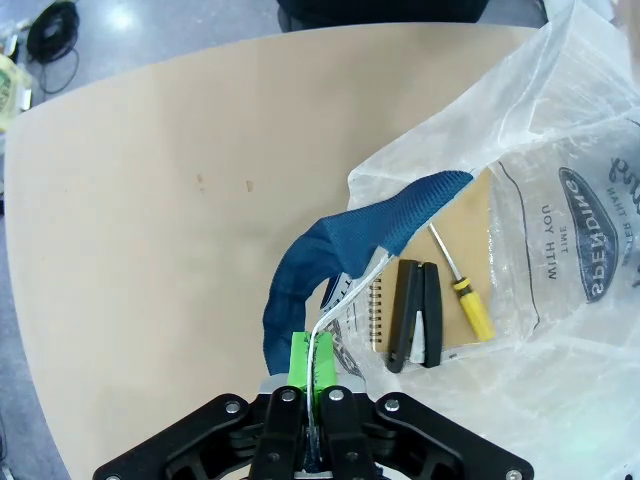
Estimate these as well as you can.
Report the depth value at the brown spiral notebook at (468, 230). Measure in inches. Number only. Answer: 16
From the camera, how far is the black stapler at (411, 316)? Measure in inches. Number only. Answer: 14
Which sits closer to the camera, the surface at (72, 73) or the surface at (342, 53), in this frame? Answer: surface at (342, 53)
What's the range from the camera to the yellow-handled screwdriver at (465, 294)? Measure in inches. Number only. Answer: 15
Roughly how far is the yellow-handled screwdriver at (465, 294) from the brown spiral notebook at (468, 230) in the actual scene? Measure in inches. Number only. Answer: 3
The surface at (120, 376) is how far from the camera? Measure in inches. Number only. Answer: 15
Can you tell how far the surface at (486, 215) is from the camera? Measure in inches. Number only. Answer: 16
